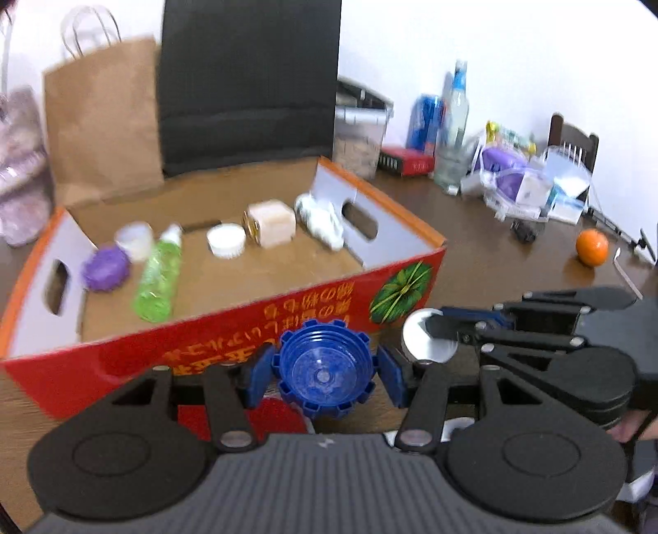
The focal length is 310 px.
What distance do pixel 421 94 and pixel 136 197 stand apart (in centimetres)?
60.0

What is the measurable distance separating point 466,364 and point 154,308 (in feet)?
0.83

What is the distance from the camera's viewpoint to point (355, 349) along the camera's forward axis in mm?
151

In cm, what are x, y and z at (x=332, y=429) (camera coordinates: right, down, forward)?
(0.3, 9.6, 17.3)

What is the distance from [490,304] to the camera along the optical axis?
0.925ft

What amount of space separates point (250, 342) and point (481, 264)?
0.946 ft

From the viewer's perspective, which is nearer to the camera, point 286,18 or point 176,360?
point 176,360

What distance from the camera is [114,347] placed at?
0.13m

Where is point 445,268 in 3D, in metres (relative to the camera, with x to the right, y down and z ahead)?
(0.131, -0.006, 0.325)

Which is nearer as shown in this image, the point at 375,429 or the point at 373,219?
the point at 375,429

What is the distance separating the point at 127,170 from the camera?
363 millimetres

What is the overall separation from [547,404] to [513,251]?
0.38 m

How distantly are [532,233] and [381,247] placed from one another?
0.30m

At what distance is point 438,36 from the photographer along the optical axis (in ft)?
1.63

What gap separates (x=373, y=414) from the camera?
18.4 centimetres

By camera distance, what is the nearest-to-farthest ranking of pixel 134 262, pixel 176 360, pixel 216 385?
pixel 216 385 < pixel 176 360 < pixel 134 262

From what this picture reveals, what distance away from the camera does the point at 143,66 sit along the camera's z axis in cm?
29.9

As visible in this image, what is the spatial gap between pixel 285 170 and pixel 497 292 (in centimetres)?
28.7

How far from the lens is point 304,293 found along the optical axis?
0.17 metres

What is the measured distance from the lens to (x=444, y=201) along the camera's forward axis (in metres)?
0.48

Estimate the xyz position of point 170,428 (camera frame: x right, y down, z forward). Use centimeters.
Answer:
(-3.6, 3.6, 5.8)

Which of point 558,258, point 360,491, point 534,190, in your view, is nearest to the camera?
point 360,491

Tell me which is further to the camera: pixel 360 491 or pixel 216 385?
pixel 216 385
